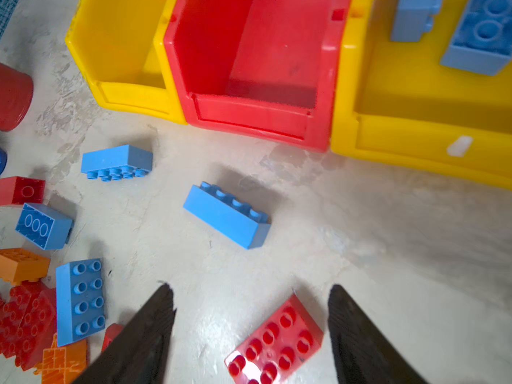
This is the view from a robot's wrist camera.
* **the blue studded plastic brick near (227, 214) left/right of gripper:** Left
* **tip-to-red open-front plastic bin near (247, 125) offset:** Left 0.2 inches, up 1.1 inches and forward 4.8 inches
* **camera range to the blue studded plastic brick near (227, 214):** 7.3 inches
